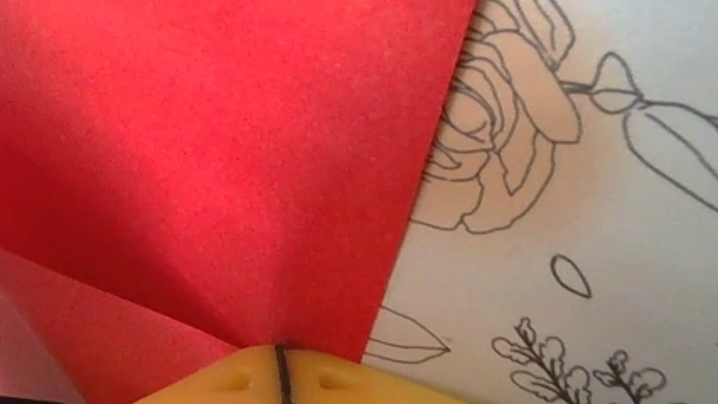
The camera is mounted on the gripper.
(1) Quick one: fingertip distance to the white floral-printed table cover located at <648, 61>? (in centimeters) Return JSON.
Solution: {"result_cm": 6.5}
